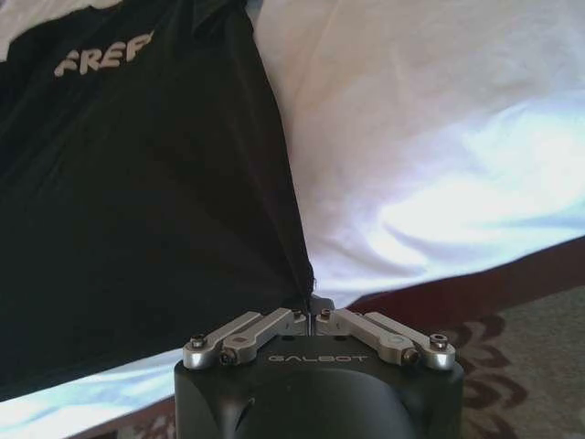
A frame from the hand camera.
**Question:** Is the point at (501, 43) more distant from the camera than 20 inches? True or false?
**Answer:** false

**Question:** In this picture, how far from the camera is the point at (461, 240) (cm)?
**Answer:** Estimated at 27 centimeters.

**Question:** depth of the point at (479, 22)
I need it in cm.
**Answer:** 28 centimeters or so.

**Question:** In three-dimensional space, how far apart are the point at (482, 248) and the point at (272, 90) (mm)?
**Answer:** Close to 229 millimeters.

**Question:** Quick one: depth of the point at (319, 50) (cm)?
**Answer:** Looks like 34 centimeters.

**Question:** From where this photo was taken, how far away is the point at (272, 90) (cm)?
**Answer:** About 34 centimeters.

